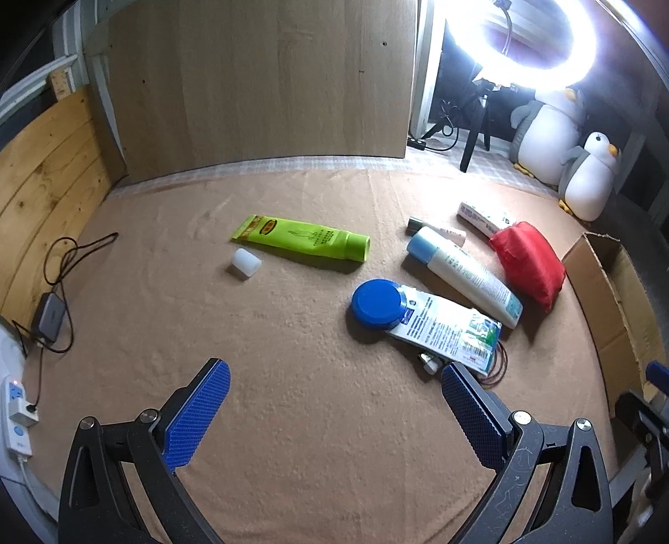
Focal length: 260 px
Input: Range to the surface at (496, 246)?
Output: About 237 millimeters
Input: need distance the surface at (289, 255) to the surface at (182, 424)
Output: About 220 millimeters
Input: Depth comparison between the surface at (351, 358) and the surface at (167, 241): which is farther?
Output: The surface at (167, 241)
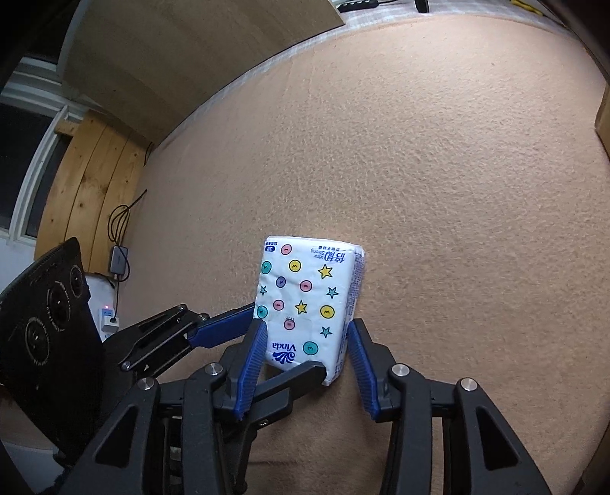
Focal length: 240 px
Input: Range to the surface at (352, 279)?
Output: About 112 millimeters
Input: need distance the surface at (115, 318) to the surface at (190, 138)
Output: About 445 millimeters
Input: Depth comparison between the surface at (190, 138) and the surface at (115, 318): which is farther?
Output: The surface at (115, 318)
